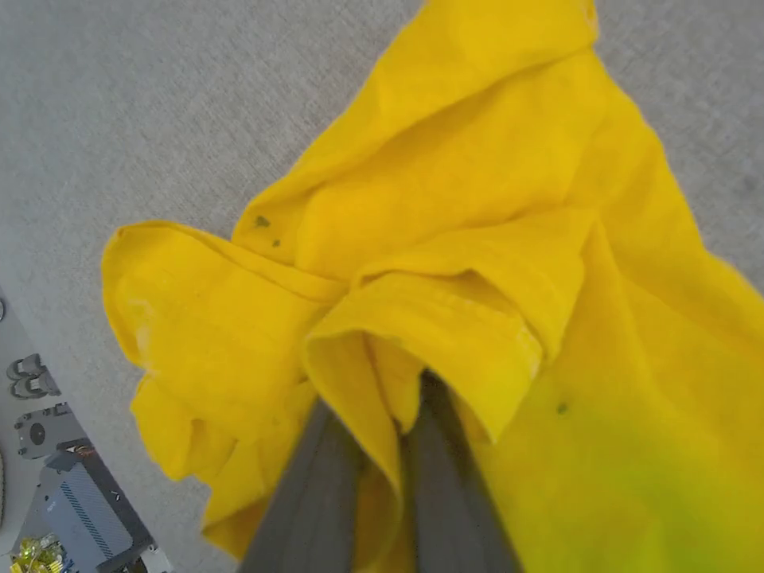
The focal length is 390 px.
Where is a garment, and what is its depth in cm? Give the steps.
Pixel: (495, 198)
Opposite edges: (103, 286), (751, 286)
Span in the image = 751 - 103 = 648 px
Physical span ≈ 16.3 cm
Distance from the camera = focal length · physical span / span in the image = 390 · 16.3 / 648 = 9.8 cm
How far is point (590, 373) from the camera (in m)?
0.090
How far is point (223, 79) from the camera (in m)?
0.132
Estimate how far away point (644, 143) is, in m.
0.087
